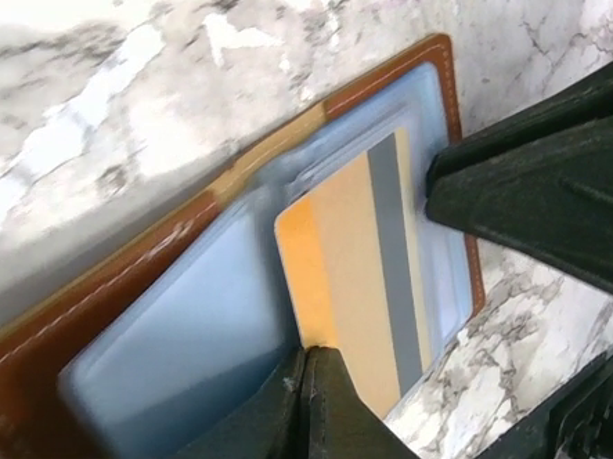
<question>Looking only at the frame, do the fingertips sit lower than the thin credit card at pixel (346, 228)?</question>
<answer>Yes.</answer>
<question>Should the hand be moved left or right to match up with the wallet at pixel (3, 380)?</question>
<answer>Left.</answer>
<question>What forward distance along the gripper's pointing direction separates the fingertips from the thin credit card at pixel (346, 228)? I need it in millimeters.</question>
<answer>27 millimeters.</answer>
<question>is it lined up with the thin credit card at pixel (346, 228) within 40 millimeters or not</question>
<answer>Yes.</answer>
